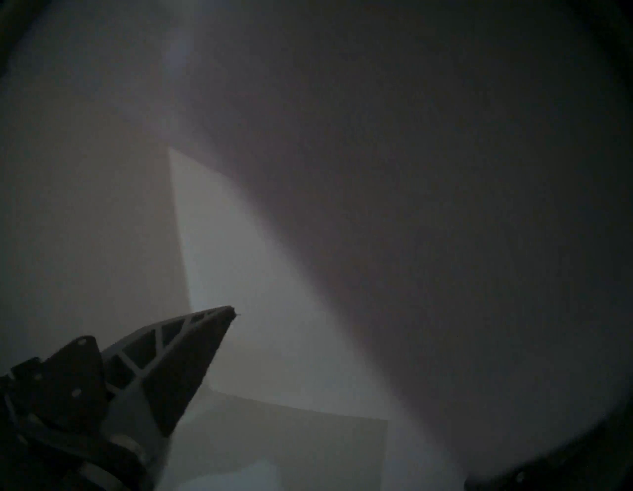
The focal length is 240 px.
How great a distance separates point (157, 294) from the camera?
22.69 inches

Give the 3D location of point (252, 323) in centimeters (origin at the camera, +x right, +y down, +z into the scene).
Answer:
(-15.3, 20.3, 60.2)

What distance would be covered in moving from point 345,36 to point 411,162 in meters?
0.29

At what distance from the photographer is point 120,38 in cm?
40.2

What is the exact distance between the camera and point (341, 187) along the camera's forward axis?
1.574ft

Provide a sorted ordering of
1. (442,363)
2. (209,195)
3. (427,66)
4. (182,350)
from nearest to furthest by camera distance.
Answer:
1. (182,350)
2. (427,66)
3. (442,363)
4. (209,195)

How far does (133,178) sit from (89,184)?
0.11 meters

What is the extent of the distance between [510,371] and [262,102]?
31.25 inches

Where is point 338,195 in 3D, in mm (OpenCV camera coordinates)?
(53, -97, 484)

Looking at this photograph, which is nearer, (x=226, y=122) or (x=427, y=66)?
(x=427, y=66)

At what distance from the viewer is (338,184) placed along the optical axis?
1.575 feet

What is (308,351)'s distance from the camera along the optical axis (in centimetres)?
56.6

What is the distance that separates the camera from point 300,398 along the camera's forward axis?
60.2 cm

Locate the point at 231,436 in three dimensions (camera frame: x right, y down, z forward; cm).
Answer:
(-20.5, 48.7, 53.9)

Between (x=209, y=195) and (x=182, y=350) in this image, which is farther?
(x=209, y=195)

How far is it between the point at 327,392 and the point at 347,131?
601 millimetres

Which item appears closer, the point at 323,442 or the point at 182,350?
the point at 182,350

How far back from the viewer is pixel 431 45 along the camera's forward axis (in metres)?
0.39

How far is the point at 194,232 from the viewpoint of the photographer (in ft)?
1.99

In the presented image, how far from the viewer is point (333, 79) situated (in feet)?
1.46

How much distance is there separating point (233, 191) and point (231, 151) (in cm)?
9.3

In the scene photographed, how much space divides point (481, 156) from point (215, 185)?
56.4 centimetres

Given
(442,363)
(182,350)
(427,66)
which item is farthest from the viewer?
(442,363)
